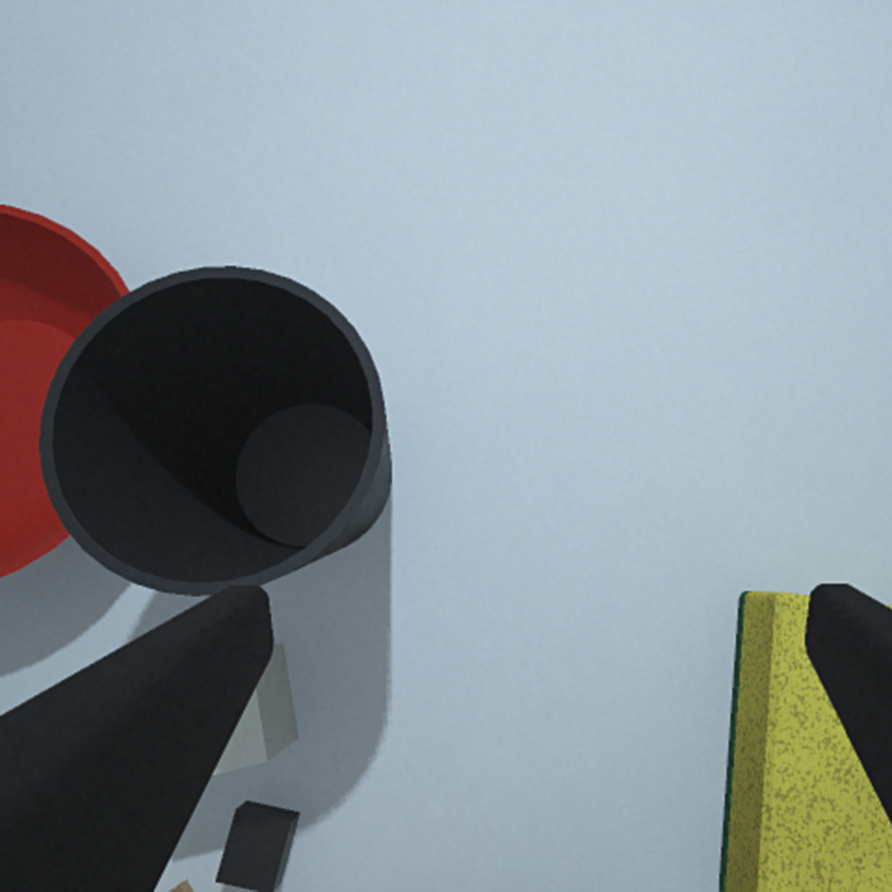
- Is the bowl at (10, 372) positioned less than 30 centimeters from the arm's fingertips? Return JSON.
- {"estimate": true}
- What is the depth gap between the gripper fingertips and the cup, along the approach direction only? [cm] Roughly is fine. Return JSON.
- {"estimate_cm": 12}
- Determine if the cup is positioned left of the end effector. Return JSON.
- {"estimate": true}
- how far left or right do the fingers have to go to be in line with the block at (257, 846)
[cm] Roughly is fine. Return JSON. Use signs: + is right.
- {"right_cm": -9}
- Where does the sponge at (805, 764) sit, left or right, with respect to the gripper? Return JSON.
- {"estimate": "right"}
